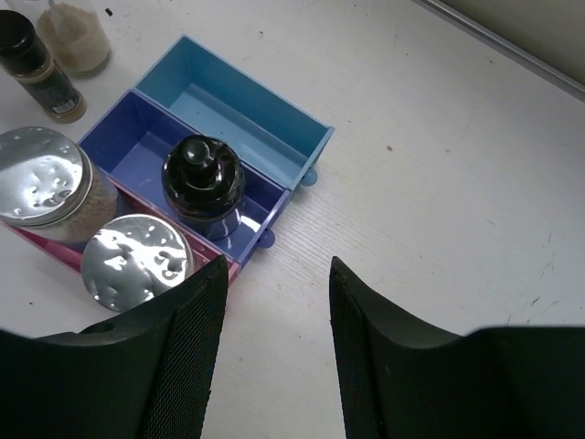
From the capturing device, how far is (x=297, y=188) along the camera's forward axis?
38.2 cm

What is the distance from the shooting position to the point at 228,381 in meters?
0.330

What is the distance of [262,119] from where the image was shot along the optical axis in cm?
37.8

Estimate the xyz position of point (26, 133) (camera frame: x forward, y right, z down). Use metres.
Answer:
(0.205, -0.154, -0.053)

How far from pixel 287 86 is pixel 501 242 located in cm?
30.4

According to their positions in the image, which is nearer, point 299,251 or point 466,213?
point 299,251

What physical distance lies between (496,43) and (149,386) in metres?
0.587

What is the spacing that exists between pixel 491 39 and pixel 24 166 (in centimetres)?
55.6

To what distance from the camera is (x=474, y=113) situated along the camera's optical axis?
444 millimetres

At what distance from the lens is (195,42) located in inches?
12.95

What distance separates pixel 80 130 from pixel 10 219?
0.670ft

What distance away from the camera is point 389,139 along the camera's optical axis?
1.369 ft

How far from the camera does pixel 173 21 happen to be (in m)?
0.415

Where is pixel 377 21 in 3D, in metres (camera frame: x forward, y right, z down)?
(0.459, 0.109, -0.263)

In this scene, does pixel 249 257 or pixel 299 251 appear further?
pixel 299 251

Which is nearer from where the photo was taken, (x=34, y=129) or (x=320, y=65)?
(x=34, y=129)

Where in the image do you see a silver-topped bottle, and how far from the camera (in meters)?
(41, 174), 0.201 meters

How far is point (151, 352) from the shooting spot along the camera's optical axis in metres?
0.071
